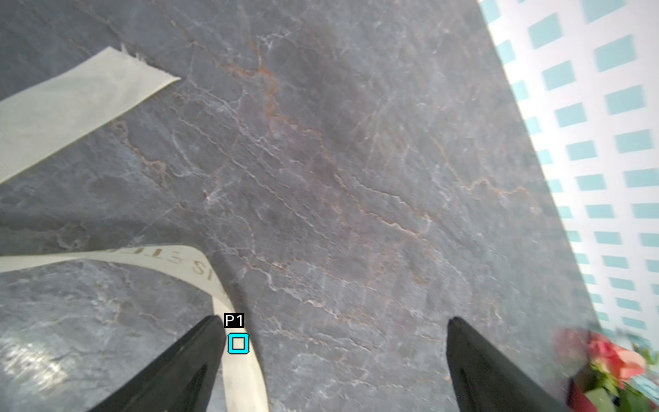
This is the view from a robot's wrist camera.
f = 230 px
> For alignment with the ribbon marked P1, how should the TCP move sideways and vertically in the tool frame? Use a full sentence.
The lateral and vertical move bringing the gripper in line with the ribbon marked P1 is 5.4 centimeters left and 4.2 centimeters down.
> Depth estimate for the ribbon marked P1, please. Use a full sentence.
Measured from the camera, the ribbon marked P1 is 13.3 centimeters away.
